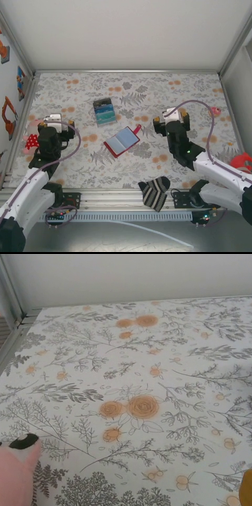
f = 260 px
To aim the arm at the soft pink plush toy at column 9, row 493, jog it 7.9 centimetres left and 8.8 centimetres down.
